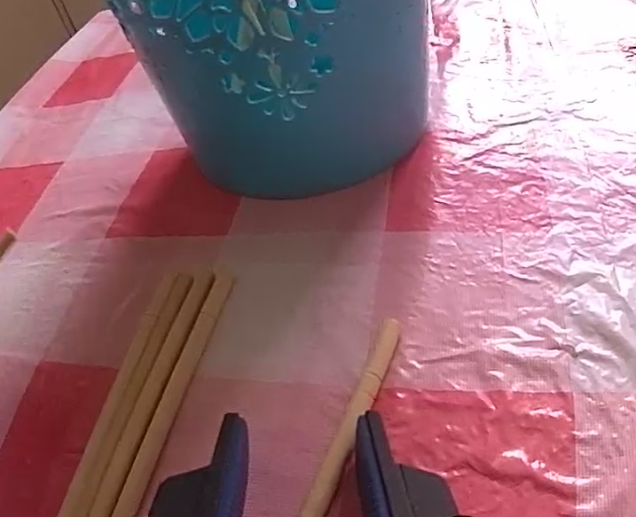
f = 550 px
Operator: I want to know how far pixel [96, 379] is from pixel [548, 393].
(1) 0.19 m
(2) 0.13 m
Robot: 2
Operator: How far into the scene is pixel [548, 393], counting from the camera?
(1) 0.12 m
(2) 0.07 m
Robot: 1
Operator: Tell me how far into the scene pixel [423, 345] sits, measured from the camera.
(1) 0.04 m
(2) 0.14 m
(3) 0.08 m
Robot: 2
